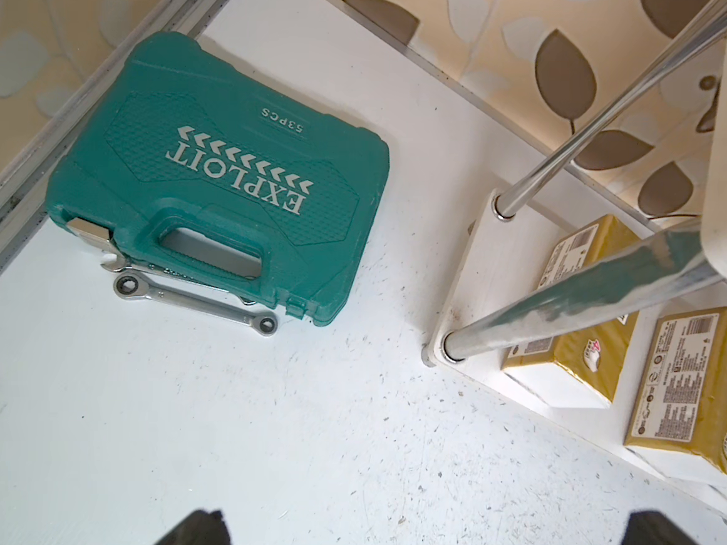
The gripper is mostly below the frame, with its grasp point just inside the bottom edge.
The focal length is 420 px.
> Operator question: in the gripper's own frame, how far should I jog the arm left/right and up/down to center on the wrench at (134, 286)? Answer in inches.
10.1 inches to the left, then 2.9 inches down.
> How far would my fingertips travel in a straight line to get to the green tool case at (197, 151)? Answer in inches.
14.8 inches.
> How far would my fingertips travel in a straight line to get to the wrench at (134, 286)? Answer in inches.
15.0 inches.
